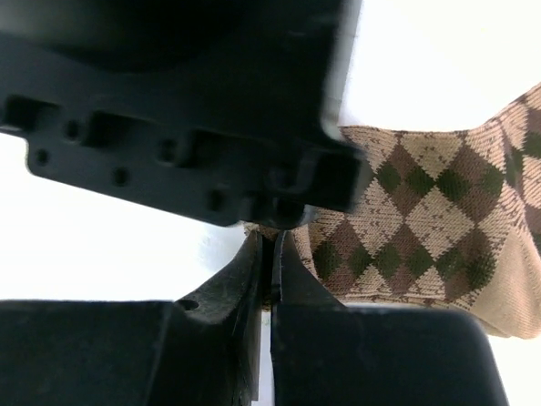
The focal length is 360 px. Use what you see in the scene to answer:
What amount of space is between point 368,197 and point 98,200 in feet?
0.399

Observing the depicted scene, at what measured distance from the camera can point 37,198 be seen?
0.160 meters

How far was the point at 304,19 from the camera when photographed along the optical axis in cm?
5.1

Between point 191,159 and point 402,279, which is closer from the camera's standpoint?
point 191,159

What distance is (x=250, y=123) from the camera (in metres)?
0.057

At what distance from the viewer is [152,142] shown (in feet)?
0.216

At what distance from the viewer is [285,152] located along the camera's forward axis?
5.7 centimetres

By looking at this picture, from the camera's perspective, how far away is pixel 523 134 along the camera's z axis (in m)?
0.171

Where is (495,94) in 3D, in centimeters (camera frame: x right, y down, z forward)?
(11.8, -5.7, 18.0)

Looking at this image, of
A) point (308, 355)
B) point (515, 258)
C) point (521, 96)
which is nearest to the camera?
point (308, 355)

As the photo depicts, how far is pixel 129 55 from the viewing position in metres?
0.057

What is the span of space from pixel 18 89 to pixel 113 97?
0.070 ft

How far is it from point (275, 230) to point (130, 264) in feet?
0.225

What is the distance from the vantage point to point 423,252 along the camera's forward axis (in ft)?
0.526

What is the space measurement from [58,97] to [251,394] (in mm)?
73

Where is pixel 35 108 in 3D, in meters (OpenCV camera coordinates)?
(-0.048, -0.019, 0.074)

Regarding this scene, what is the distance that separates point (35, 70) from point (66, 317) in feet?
0.174

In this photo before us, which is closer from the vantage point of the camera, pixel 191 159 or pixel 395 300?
pixel 191 159

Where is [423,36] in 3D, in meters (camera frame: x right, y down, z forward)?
(0.080, -0.087, 0.180)

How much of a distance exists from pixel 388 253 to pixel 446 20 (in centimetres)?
12.8

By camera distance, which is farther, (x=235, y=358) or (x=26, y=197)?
(x=26, y=197)

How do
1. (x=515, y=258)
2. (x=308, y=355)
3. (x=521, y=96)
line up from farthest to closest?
(x=521, y=96), (x=515, y=258), (x=308, y=355)

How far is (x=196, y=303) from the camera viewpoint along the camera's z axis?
7.6cm
